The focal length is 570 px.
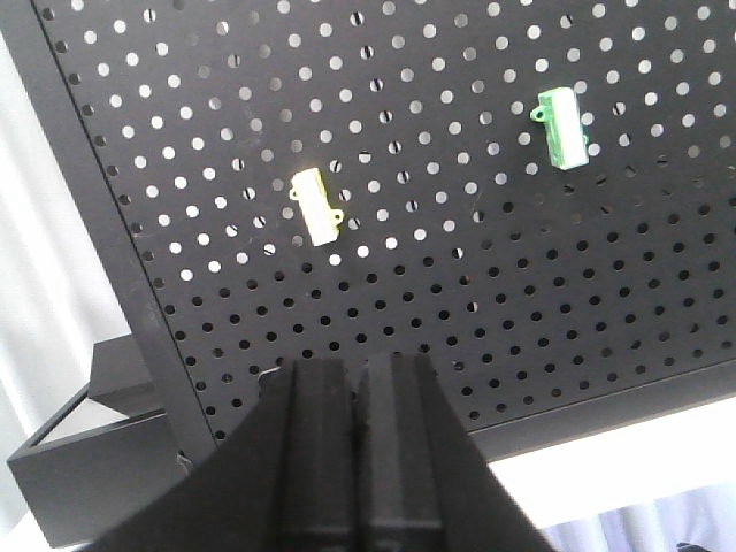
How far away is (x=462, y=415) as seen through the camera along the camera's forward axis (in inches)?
12.46

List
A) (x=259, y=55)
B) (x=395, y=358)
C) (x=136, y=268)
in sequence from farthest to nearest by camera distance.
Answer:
(x=136, y=268) > (x=259, y=55) > (x=395, y=358)

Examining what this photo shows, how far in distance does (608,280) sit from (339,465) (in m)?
0.255

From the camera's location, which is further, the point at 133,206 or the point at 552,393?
the point at 552,393

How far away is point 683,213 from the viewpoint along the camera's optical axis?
289mm

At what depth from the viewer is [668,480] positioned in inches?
11.64

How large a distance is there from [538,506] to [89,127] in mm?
301

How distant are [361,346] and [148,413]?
0.151m

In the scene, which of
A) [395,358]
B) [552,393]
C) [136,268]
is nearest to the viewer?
[395,358]

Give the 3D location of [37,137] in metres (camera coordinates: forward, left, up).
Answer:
(0.934, 0.519, 0.185)

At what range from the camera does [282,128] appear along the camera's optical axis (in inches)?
11.01

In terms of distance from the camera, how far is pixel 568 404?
315mm

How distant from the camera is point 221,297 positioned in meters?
0.299

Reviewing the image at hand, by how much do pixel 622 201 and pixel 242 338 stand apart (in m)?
0.209

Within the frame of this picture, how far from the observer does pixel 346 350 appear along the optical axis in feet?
1.006

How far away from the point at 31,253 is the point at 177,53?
2.908 ft

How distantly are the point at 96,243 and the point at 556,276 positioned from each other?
238 millimetres

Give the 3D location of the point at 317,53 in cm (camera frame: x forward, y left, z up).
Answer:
(27.2, 1.8, 9.4)

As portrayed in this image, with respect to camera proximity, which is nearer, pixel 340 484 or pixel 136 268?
pixel 340 484

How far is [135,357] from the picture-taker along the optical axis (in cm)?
37.0

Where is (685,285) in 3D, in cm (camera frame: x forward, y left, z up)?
(29.8, -17.2, -1.9)

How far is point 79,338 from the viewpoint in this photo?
3.411ft
